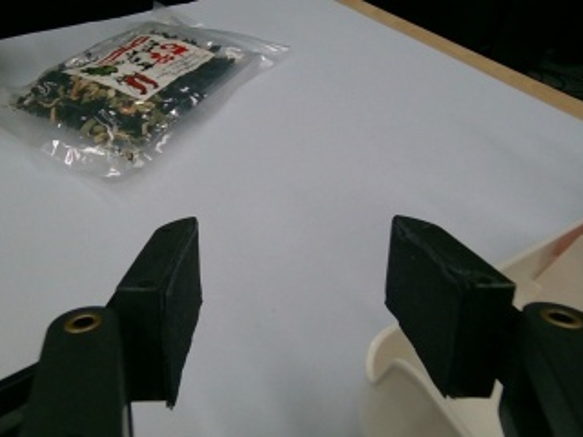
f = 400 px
- Would you say pixel (558, 153) is behind pixel (90, 193), depth-wise, from the camera's view?
- yes
- Would you say pixel (243, 142) is behind pixel (381, 290), depth-wise, from the camera's view?
- yes
- Would you say pixel (102, 233) is behind pixel (188, 359), depth-wise, from the camera's view?
- yes
- Quick one: depth of pixel (146, 279)? I need it in mm. Reply in plain English.
- It's roughly 68 millimetres from the lens.
- Please compute the straight-line distance between pixel (381, 290) and pixel (558, 153). I need it in mm. Reply in plain English.
- Looks like 225 millimetres.
